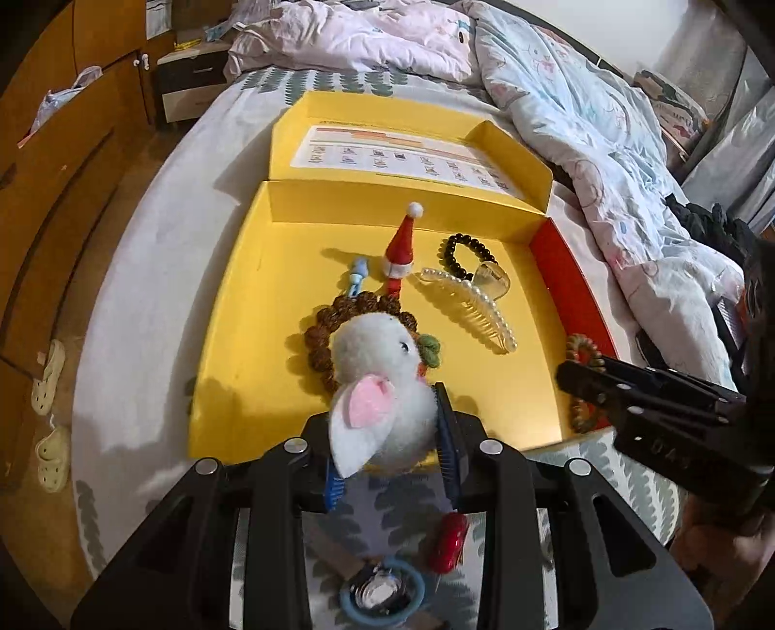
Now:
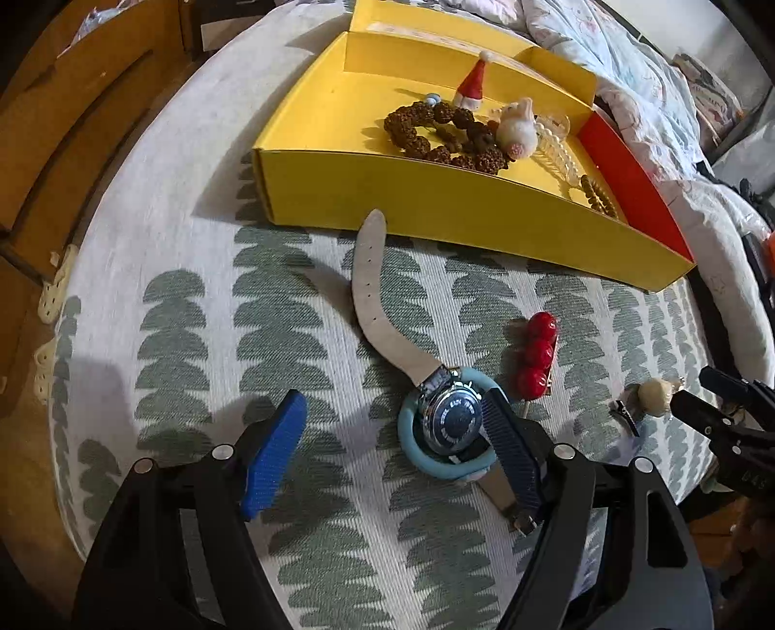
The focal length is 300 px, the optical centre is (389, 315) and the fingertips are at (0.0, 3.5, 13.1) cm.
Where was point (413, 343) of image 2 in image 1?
[344, 549]
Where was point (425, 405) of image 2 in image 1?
[355, 589]
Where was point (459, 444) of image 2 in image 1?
[385, 605]
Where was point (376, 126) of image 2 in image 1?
[299, 332]
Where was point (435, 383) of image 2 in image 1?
[361, 577]
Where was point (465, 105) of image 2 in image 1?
[394, 273]
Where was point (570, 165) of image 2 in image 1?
[506, 333]
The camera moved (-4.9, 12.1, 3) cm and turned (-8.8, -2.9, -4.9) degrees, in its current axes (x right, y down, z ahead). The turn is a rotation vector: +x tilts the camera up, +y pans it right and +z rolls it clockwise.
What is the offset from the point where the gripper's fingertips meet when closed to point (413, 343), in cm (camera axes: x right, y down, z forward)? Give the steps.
In image 1: (344, 549)
Lens distortion: too large to triangulate
Depth by eye ≈ 16.1 cm
Right of the camera = (x − centre x) × depth ÷ focal length = (413 − 389) × 16.1 ÷ 300 = 1.3 cm
Down from the camera = (y − centre y) × depth ÷ focal length = (343 − 315) × 16.1 ÷ 300 = 1.5 cm
Offset = (right, down, depth) − fingertips = (1.3, 1.5, 16.1) − (0.0, 3.5, 13.1) = (1.3, -2.0, 3.0) cm
Is that point where the fingertips would close? no
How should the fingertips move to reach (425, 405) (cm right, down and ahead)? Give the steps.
In image 1: (355, 589)
Lens distortion: too large to triangulate
Depth by eye ≈ 14.0 cm
Right of the camera = (x − centre x) × depth ÷ focal length = (425 − 389) × 14.0 ÷ 300 = 1.7 cm
Down from the camera = (y − centre y) × depth ÷ focal length = (405 − 315) × 14.0 ÷ 300 = 4.2 cm
Offset = (right, down, depth) − fingertips = (1.7, 4.2, 14.0) − (0.0, 3.5, 13.1) = (1.7, 0.7, 0.9) cm
Is that point where the fingertips would close? maybe
